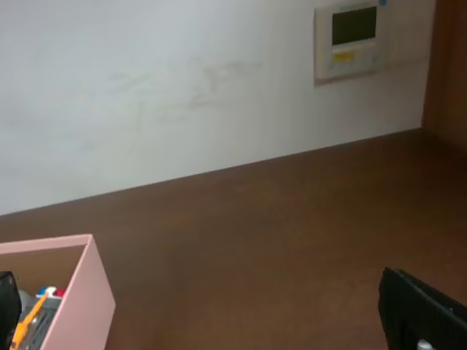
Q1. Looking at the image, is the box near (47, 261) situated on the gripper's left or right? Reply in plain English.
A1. With respect to the fingers, the box near (47, 261) is located on the left.

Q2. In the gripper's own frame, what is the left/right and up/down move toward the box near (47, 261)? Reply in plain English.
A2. The alignment correction needed for the box near (47, 261) in the end effector's frame is 150 mm left and 180 mm down.

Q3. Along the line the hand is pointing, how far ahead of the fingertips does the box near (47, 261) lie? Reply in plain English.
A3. Ignoring sideways offset, the box near (47, 261) is ahead of the fingertips along the gripper's pointing direction by 220 mm.

